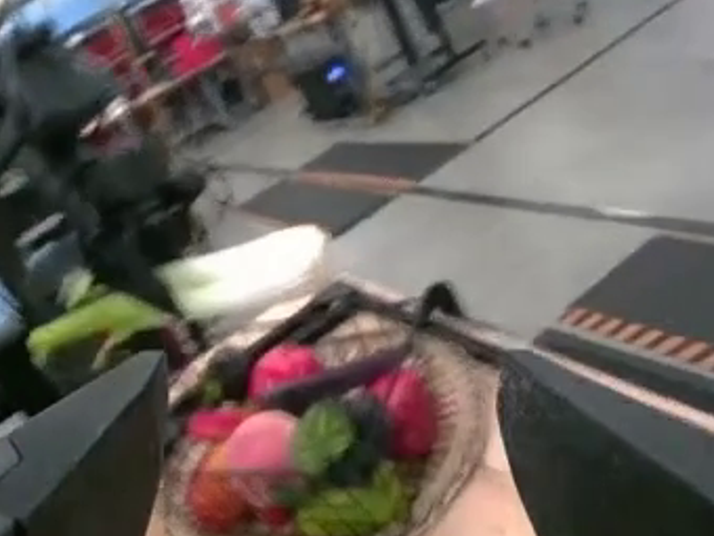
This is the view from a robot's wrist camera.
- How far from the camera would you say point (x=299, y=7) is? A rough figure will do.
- approximately 5.87 metres
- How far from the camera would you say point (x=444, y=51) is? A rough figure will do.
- approximately 5.79 metres
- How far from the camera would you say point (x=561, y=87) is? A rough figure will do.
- approximately 4.35 metres
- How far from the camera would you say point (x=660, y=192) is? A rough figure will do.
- approximately 2.83 metres
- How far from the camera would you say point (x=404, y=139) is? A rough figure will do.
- approximately 4.80 metres
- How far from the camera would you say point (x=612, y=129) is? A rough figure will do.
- approximately 3.54 metres
